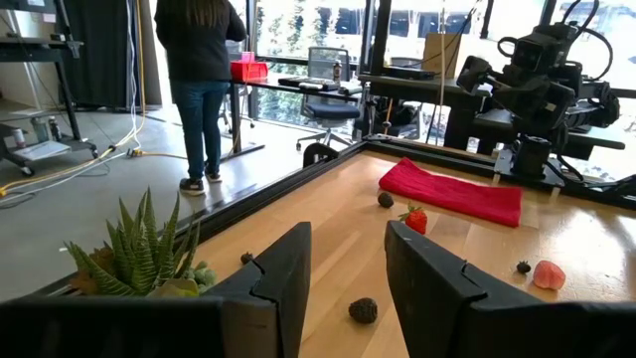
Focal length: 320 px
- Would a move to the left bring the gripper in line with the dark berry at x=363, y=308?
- nope
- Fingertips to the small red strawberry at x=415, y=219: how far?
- roughly 38.6 cm
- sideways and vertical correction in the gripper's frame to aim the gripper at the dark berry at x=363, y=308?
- 3.1 cm to the right and 17.1 cm down
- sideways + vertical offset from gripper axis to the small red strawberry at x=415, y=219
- 12.8 cm to the right and 15.7 cm down
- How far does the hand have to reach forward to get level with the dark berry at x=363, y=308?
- roughly 16.0 cm
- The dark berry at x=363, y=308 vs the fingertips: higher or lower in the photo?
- lower
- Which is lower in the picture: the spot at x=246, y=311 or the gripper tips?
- the spot at x=246, y=311
